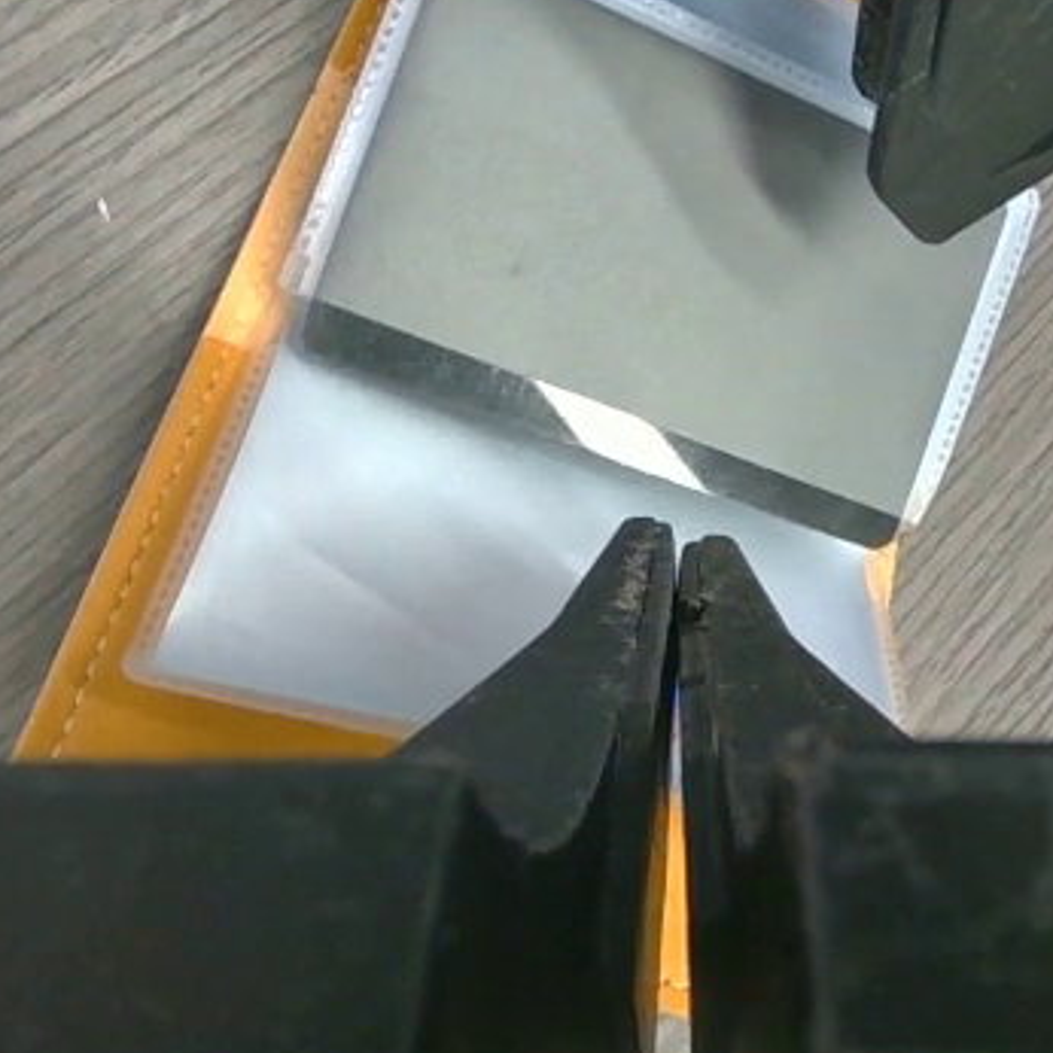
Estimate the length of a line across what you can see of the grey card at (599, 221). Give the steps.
Physical size ≈ 8.9 cm
Edges: (369, 135), (967, 360)
Size in pixels = √((967 − 369)² + (360 − 135)²) = 639 px
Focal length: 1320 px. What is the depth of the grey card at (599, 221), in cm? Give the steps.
Distance from the camera = focal length × physical size / size in pixels = 1320 × 8.9 / 639 = 18.4 cm
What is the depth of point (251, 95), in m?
0.171
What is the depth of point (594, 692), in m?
0.093
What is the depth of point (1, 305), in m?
0.156
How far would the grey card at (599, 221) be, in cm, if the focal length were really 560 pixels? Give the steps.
Distance from the camera = focal length × physical size / size in pixels = 560 × 8.9 / 639 = 7.8 cm
